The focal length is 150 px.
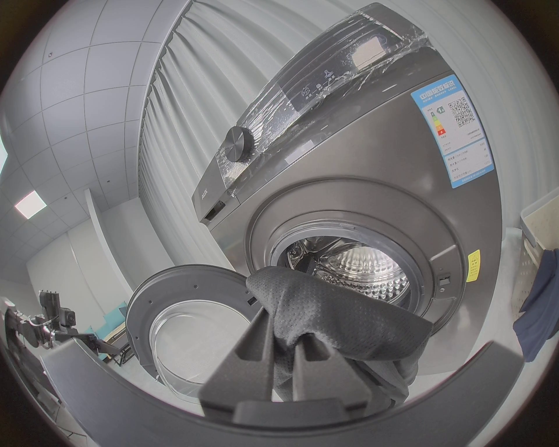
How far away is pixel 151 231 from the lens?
10.510ft

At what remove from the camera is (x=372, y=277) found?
0.461 meters

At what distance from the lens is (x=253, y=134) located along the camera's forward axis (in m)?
0.206

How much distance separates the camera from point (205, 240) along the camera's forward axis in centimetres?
159.1

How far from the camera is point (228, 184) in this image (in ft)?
0.907

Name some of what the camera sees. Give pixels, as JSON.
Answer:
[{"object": "black garment", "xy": [344, 317]}]

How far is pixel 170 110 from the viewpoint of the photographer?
1063mm

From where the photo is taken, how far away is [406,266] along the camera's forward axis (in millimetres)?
171

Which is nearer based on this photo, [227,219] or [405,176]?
[405,176]

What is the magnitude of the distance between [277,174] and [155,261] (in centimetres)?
431.6

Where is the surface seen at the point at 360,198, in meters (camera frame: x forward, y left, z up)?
(0.179, -0.104, 0.031)

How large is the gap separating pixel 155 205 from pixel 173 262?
1.641 metres

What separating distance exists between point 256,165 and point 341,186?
0.132 meters

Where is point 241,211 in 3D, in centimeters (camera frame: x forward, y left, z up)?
(30.3, 7.8, 2.4)

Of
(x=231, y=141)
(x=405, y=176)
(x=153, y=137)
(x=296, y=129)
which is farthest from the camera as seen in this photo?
(x=153, y=137)

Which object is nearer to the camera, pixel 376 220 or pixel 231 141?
pixel 376 220

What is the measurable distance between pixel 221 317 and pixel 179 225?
208.4 centimetres

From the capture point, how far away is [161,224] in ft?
8.593
